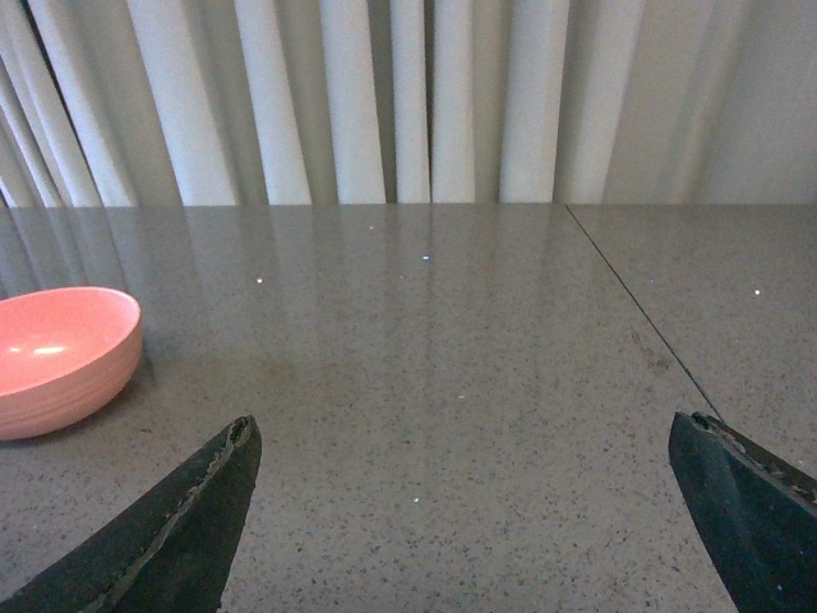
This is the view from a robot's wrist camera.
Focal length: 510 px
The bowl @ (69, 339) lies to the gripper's left.
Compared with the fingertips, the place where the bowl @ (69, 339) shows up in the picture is higher.
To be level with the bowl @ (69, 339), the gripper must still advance 24.5 centimeters.
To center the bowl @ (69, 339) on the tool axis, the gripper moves 26.7 centimeters left and 14.0 centimeters down.
